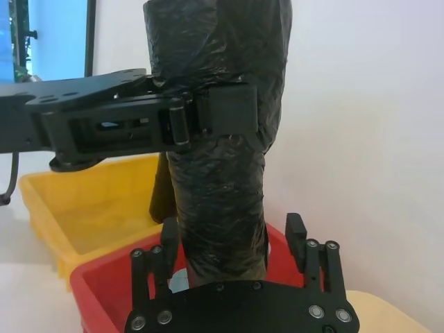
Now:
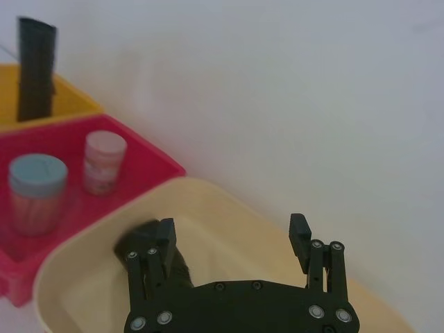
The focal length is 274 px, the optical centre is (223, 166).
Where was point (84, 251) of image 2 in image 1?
out of view
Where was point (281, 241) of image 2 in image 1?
out of view
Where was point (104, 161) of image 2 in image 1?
hidden
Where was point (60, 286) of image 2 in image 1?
out of view
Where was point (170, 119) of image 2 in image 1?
[300, 210]
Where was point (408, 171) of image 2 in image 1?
out of view
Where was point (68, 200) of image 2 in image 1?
hidden
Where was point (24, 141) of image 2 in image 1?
hidden
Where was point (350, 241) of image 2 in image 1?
out of view
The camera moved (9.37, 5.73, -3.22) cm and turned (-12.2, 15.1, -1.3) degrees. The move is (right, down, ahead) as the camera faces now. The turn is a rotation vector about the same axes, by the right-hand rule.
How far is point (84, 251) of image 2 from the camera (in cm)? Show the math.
Match in image 1: out of view, so can't triangulate
Depth by eye ≈ 25.8 cm
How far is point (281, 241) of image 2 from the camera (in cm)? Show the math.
Match in image 1: out of view, so can't triangulate
Depth by eye ≈ 35.6 cm
